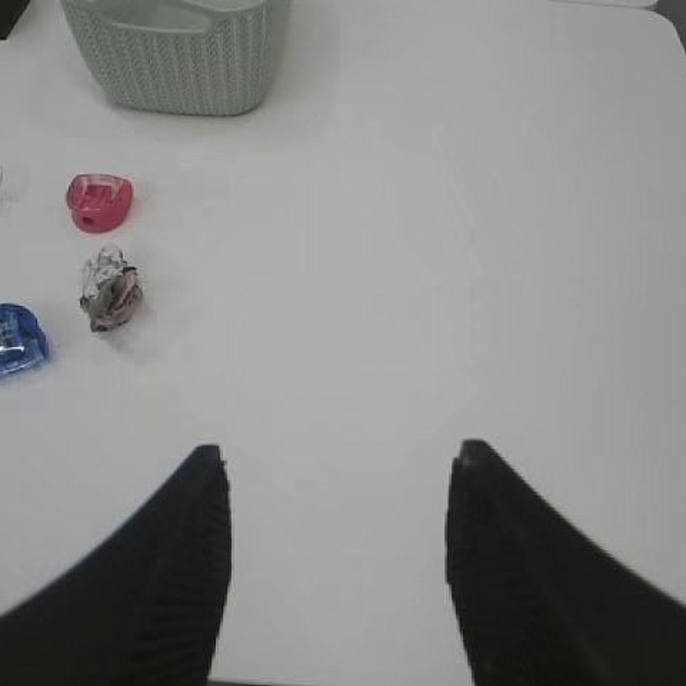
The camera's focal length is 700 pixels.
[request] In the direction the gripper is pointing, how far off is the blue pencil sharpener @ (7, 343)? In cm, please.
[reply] 24.0 cm.
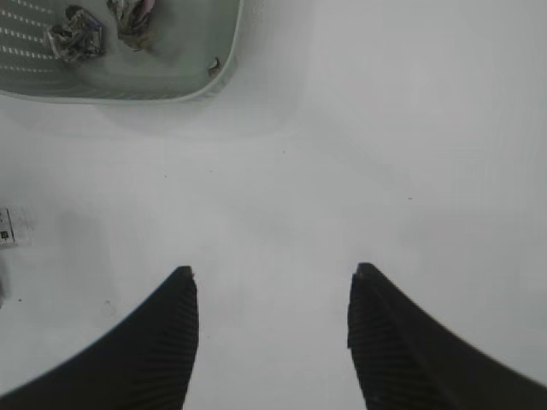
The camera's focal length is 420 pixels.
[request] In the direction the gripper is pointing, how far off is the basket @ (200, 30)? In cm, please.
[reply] 22.4 cm.
